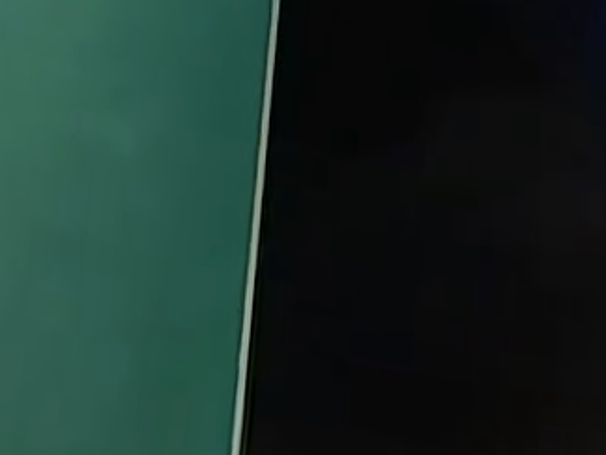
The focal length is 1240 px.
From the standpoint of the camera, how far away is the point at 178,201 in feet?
1.174

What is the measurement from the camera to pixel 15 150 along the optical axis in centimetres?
38.1

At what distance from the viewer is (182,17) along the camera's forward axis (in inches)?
15.89

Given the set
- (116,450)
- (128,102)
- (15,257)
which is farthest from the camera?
(128,102)

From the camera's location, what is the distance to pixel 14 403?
32.3 cm

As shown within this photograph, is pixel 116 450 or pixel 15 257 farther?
pixel 15 257

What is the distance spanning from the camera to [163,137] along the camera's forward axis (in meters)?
0.372

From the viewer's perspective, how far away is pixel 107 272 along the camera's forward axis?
13.55 inches

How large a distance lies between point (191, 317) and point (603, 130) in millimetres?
716

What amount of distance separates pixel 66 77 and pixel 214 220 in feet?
0.268

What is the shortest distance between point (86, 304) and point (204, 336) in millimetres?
35

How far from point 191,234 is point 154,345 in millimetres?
37

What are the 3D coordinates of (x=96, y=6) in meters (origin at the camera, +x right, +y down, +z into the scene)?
(-0.070, -0.075, 0.415)

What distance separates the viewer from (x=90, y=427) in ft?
1.048

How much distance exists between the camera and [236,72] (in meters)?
0.381

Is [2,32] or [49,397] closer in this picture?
[49,397]

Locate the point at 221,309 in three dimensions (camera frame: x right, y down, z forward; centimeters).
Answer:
(-2.2, 2.2, 33.5)

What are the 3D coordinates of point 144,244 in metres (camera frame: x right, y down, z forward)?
(-0.045, 0.005, 0.350)

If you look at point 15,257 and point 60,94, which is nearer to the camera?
point 15,257

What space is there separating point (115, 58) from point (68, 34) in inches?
0.88

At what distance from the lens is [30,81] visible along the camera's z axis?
1.309 ft

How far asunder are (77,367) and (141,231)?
4.6 cm

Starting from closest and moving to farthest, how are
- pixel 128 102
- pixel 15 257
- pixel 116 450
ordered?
pixel 116 450, pixel 15 257, pixel 128 102
